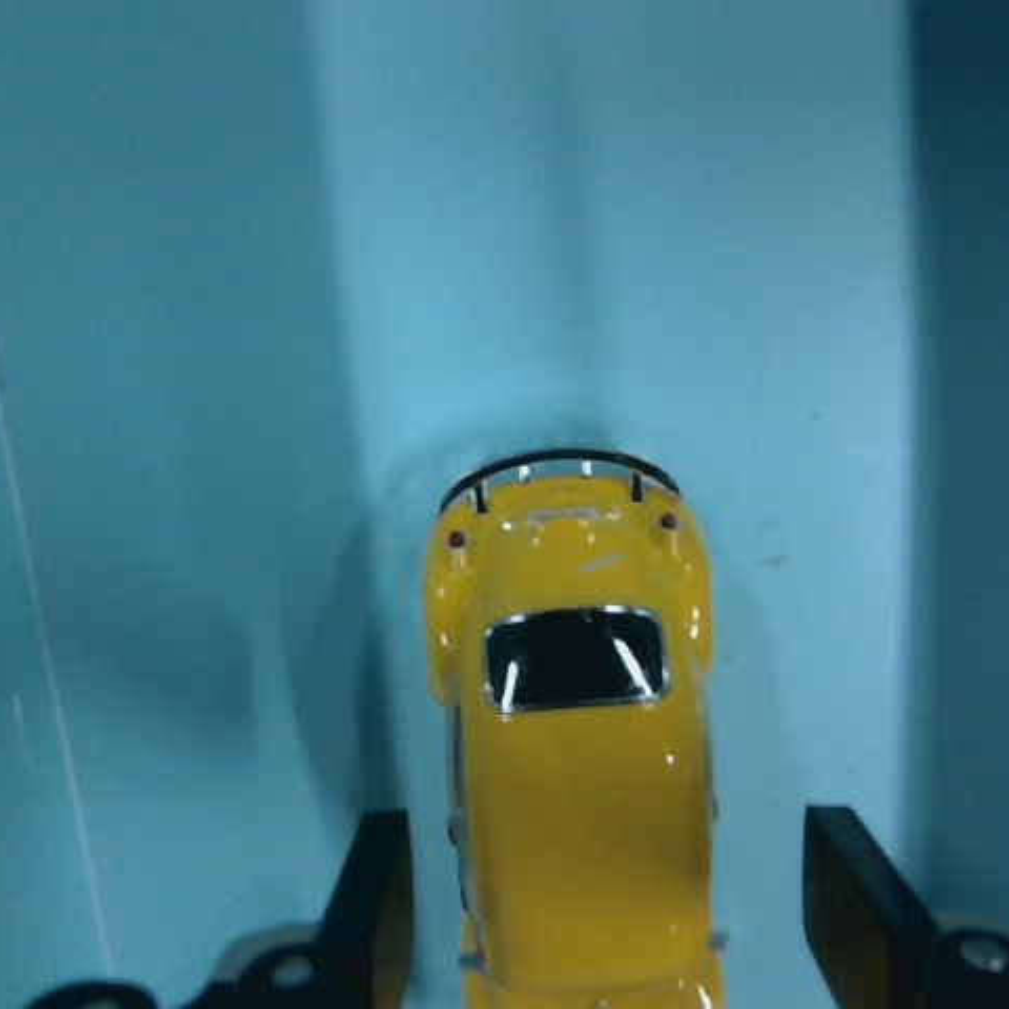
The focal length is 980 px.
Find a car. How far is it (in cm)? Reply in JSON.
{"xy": [566, 568], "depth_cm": 14.7}
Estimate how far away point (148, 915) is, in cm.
18.9
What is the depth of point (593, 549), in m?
0.15
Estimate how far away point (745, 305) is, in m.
0.17
